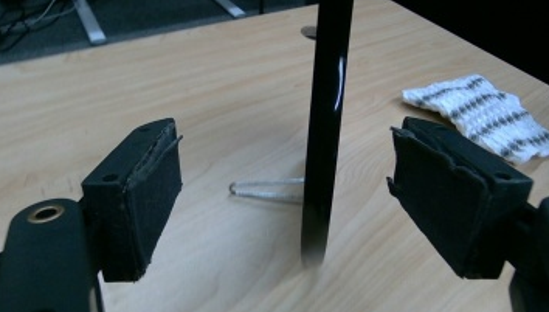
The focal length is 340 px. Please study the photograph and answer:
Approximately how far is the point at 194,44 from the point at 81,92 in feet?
0.547

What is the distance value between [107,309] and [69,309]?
208mm

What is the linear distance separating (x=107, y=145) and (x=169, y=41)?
0.671 feet

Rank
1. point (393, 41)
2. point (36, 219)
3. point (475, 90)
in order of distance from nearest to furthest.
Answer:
point (36, 219) → point (475, 90) → point (393, 41)

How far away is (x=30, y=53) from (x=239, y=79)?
1.506 metres

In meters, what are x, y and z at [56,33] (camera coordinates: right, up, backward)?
(-1.063, 0.598, -1.590)

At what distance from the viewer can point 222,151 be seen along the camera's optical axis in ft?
1.095

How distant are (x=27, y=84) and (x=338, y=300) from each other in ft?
1.255

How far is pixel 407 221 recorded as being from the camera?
0.309m

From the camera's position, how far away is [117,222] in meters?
0.072

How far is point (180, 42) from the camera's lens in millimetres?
459

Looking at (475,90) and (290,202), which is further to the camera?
(475,90)

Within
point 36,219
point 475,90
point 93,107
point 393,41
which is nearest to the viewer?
point 36,219

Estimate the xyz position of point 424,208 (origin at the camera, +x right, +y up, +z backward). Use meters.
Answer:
(0.040, -0.014, -0.092)

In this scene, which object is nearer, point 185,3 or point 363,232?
point 363,232

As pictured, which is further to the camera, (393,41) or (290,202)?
(393,41)

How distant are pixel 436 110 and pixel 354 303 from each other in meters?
0.289

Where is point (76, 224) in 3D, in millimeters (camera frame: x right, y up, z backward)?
(-38, -13, -64)

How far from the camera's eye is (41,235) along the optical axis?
0.061 meters

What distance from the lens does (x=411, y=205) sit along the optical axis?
9.7 centimetres

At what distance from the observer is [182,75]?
409mm

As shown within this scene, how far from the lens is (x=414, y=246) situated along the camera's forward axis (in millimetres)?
292

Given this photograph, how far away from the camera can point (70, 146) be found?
12.16 inches
